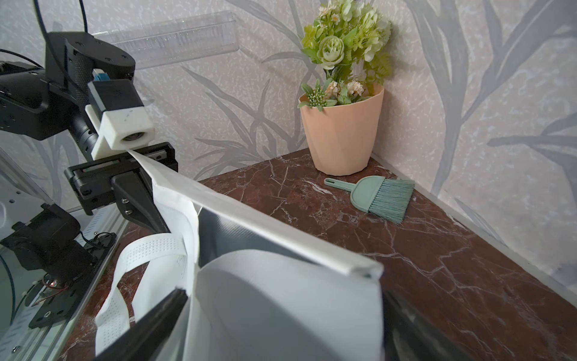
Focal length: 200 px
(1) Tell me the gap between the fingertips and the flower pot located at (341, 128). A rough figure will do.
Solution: About 41 cm
